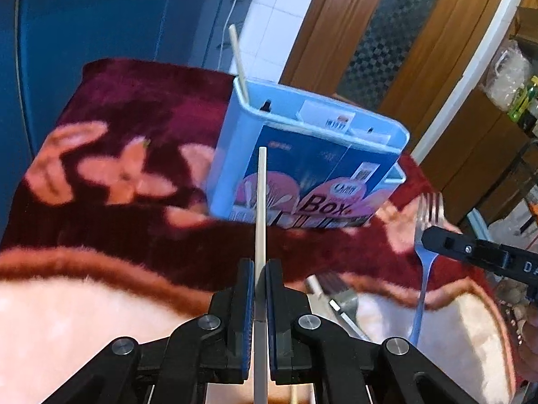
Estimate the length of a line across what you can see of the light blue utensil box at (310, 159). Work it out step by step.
Physical size ≈ 12.6 cm
Endpoints: (294, 226), (326, 97)
Size in pixels = √((326 - 294)² + (226 - 97)²) = 133 px
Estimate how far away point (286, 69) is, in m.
1.40
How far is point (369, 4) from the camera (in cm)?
105.7
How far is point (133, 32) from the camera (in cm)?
58.6
